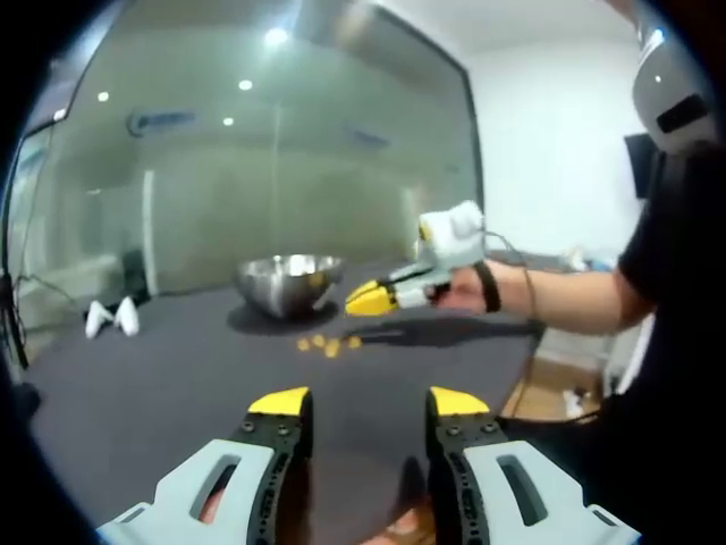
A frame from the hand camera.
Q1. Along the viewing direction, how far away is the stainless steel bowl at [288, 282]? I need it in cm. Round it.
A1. About 31 cm.

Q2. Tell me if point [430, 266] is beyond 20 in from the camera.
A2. No.

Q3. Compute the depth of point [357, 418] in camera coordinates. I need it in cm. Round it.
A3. About 17 cm.

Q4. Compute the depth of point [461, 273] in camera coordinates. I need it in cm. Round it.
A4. About 28 cm.

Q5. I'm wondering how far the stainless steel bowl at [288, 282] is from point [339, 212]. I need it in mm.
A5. About 591 mm.

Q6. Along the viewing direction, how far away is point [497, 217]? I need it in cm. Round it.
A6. About 148 cm.

